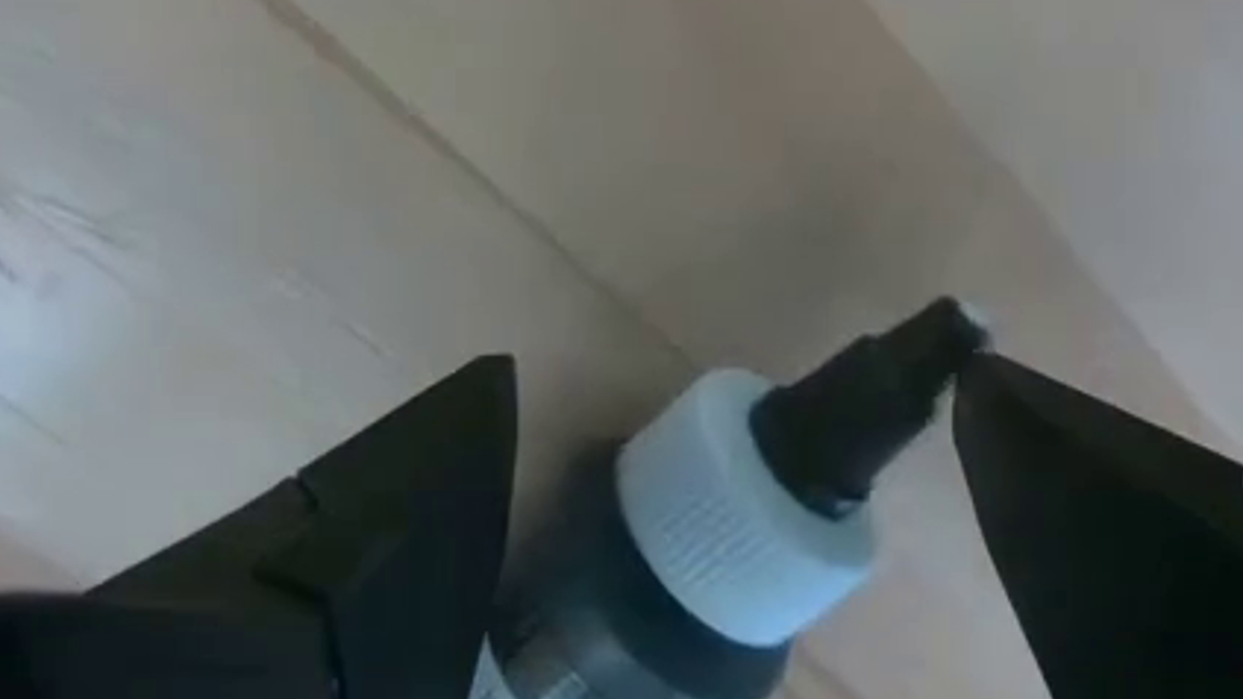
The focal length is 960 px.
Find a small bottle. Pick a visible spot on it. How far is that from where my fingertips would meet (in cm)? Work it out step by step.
Where the fingertips would meet: at (739, 388), depth: about 10.9 cm
Small bottle: at (706, 547), depth: about 9.7 cm
Forward = object depth - fingertip depth = 9.7 - 10.9 = -1.2 cm
Right of the fingertips: about -0.4 cm
Down from the fingertips: about 1.4 cm
Straight-line distance = sqrt(forward^2 + right^2 + down^2) = sqrt((-1.2)^2 + (-0.4)^2 + 1.4^2) = 1.9 cm
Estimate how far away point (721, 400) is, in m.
0.10
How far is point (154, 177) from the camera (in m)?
0.11
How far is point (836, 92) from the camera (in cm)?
10.3
